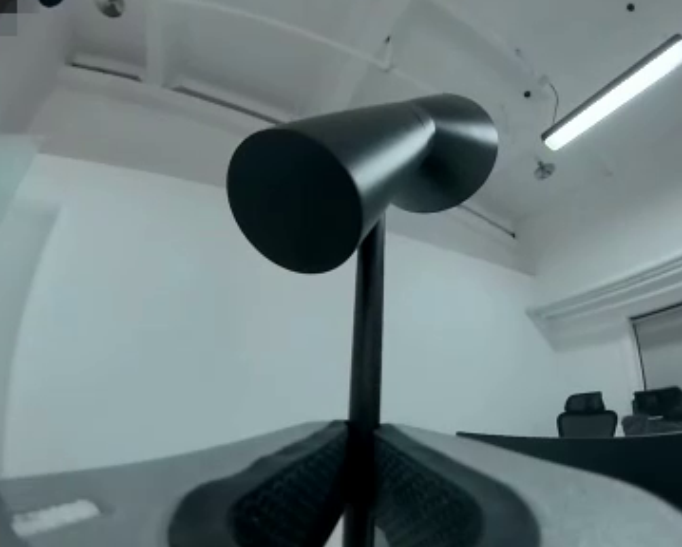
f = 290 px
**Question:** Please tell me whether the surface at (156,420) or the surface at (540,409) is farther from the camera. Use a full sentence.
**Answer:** Measured from the camera, the farther of the surface at (156,420) and the surface at (540,409) is the surface at (540,409).

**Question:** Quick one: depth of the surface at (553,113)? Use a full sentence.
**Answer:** Along the camera's viewing axis, the surface at (553,113) is 1.97 metres out.

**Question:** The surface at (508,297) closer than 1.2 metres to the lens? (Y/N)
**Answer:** N

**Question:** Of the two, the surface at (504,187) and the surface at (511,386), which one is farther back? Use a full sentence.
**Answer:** Of the surface at (504,187) and the surface at (511,386), the one with the larger depth is the surface at (504,187).

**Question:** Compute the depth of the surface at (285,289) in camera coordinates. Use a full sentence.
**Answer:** The surface at (285,289) is at a depth of 1.69 metres.

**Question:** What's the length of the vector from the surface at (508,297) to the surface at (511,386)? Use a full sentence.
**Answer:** Taking depth into account, the surface at (508,297) and the surface at (511,386) are 0.88 metres apart.

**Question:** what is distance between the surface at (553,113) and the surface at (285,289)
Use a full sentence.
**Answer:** The straight-line distance between the surface at (553,113) and the surface at (285,289) is 2.66 metres.

